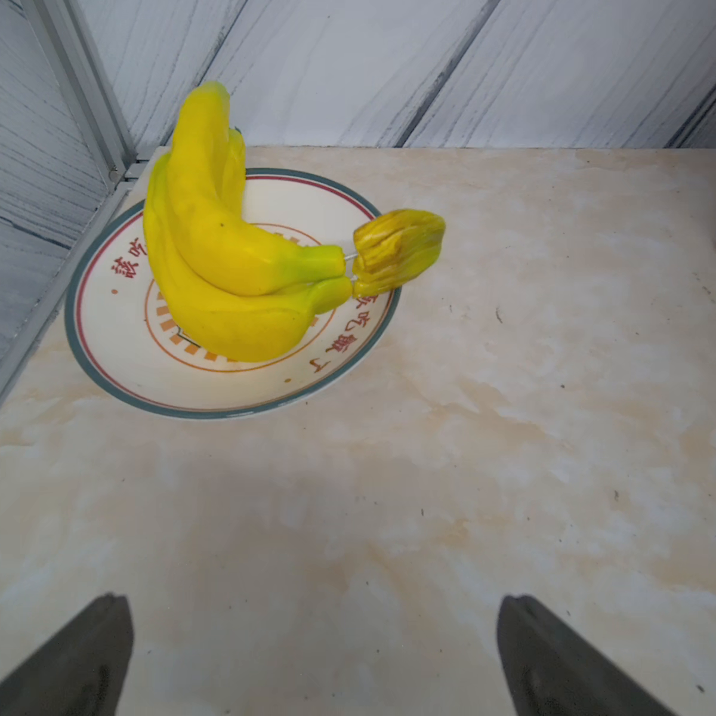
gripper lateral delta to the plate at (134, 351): Left by 90mm
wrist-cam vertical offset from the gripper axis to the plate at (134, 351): Up by 1mm
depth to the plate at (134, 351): 218mm
